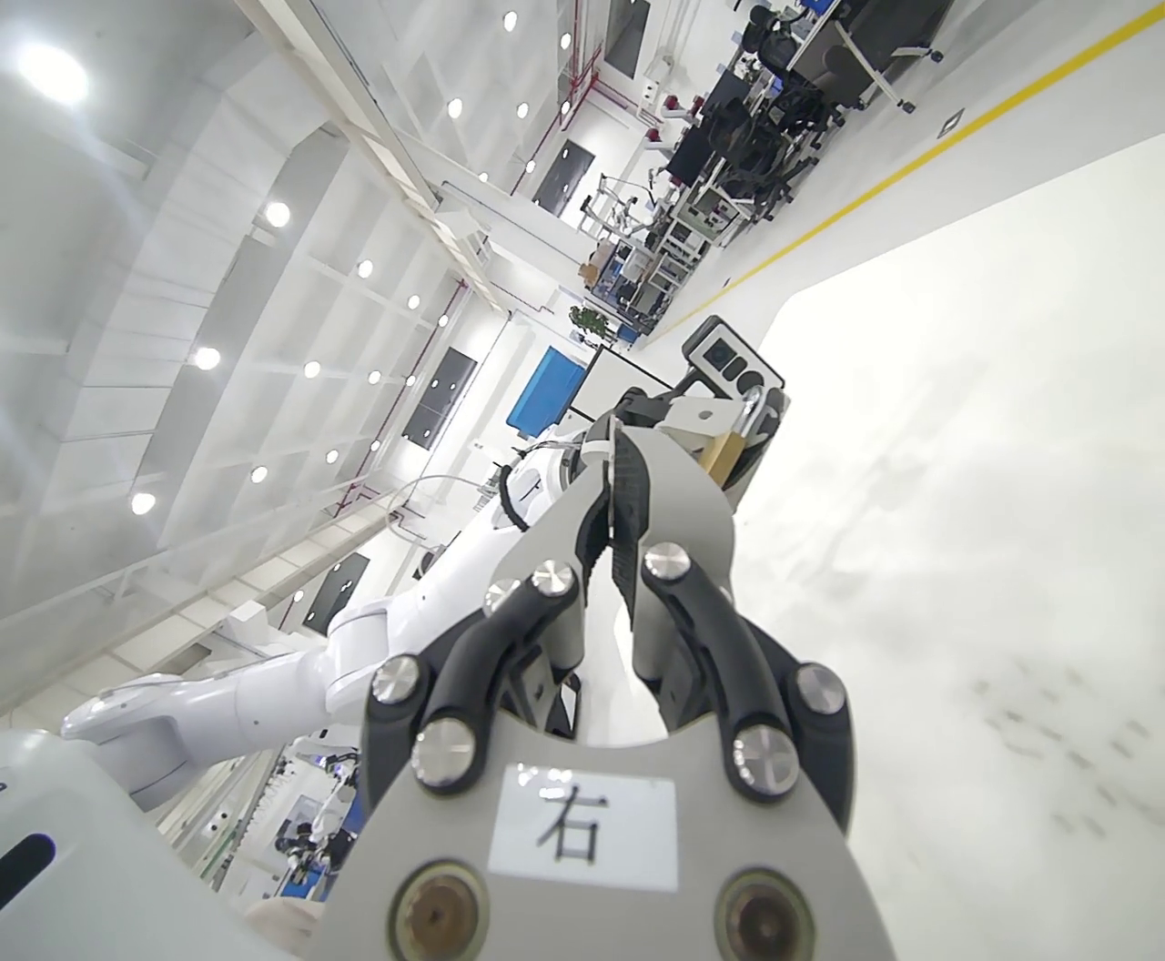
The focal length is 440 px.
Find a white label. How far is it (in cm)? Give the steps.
Position in the image: (564, 825)
Edges: (496, 818), (676, 837)
Apparent size = sqrt((676 - 496)^2 + (837 - 818)^2) = 181 px
True size: about 2.4 cm
Depth = focal length * true size / apparent size = 440 * 2.4 / 181 = 5.8 cm
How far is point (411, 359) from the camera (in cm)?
618.2
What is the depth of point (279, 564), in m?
4.947
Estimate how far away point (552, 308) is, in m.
6.362
